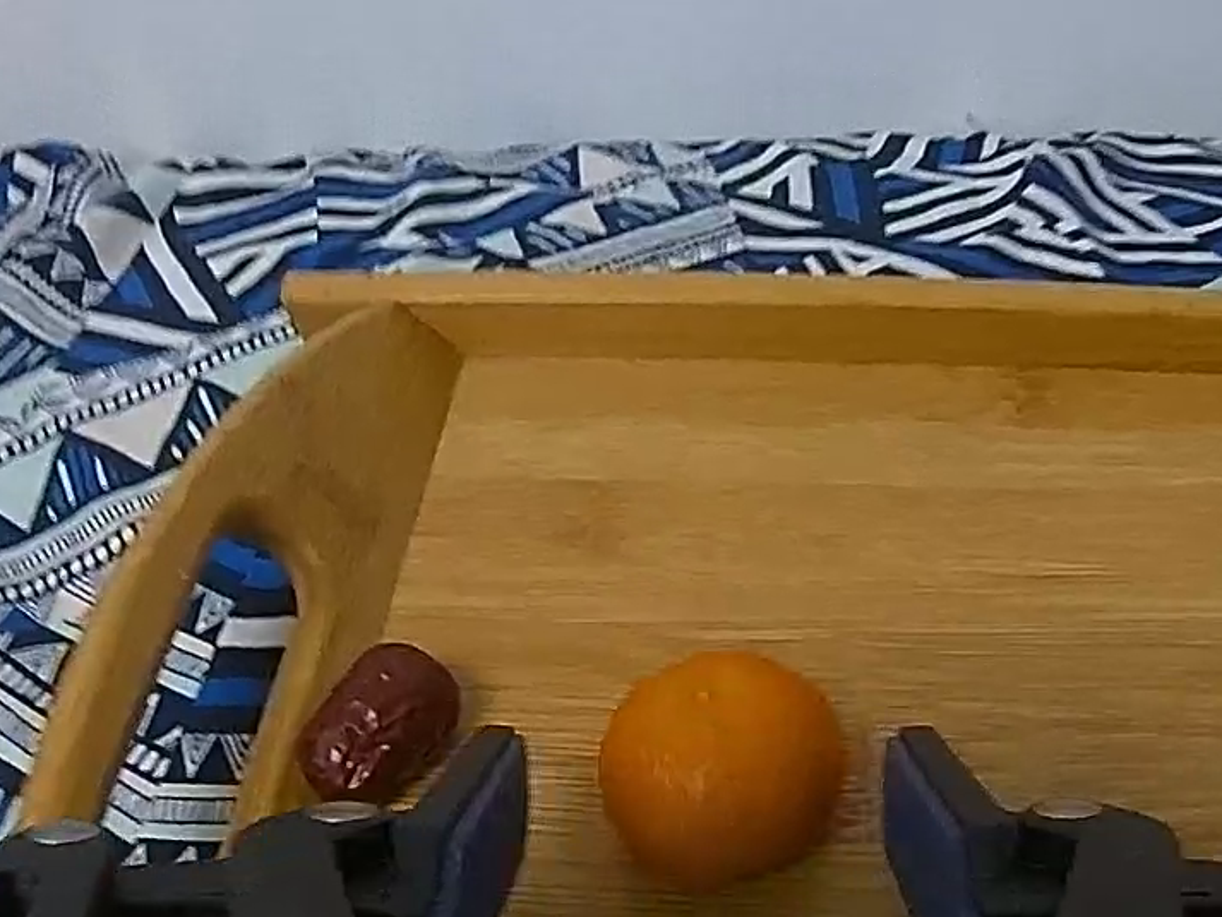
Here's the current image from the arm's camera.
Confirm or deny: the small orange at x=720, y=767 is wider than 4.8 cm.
nope
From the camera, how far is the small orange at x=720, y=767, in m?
0.17 m
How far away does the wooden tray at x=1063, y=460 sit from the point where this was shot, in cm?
26 cm
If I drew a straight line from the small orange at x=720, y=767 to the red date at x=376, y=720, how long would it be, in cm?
6 cm
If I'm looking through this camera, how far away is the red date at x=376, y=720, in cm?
19 cm
